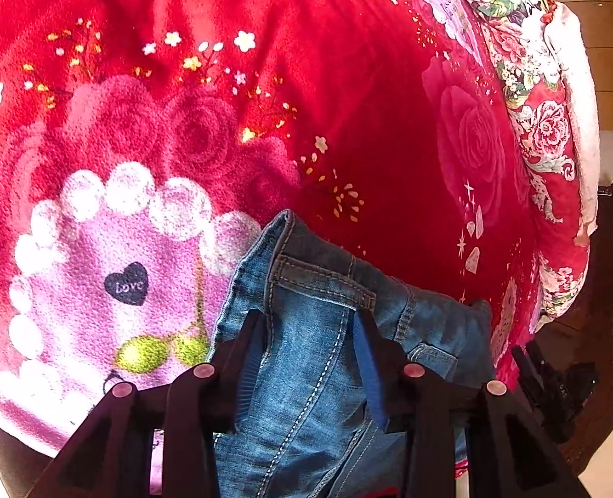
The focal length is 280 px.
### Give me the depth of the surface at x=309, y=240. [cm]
11.6 cm

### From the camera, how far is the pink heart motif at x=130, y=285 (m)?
0.098 m

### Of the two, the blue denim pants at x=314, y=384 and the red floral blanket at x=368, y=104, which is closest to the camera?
the blue denim pants

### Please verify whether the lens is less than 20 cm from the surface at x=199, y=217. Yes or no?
yes

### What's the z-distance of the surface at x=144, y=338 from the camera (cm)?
10.1 cm

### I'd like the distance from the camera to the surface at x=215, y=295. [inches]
4.7 in

